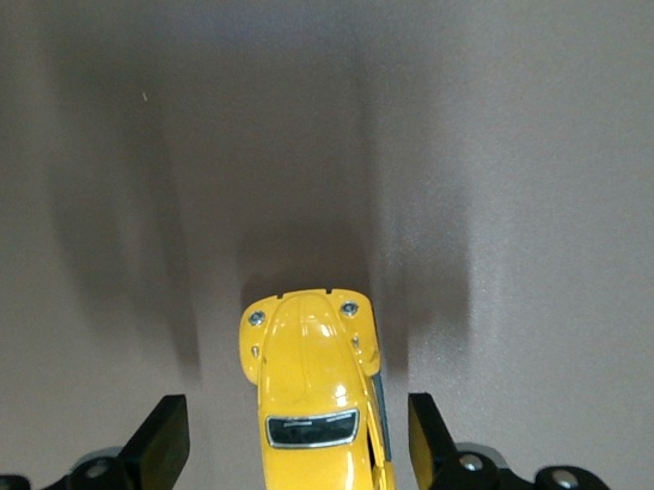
How far does the camera sit from the car at (x=309, y=391)? Report lengths in cm. Just the number. 13.5
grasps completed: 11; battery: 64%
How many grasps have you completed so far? 11 grasps
I'd like to know the distance between the car at (x=309, y=391) and the spot at (x=390, y=1). Report lengths in cm. Just the number. 12.1
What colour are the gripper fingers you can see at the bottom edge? The gripper fingers are black.
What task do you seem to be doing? You could say I'm lining up my open gripper to grasp the toy car.
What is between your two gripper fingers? A toy car.
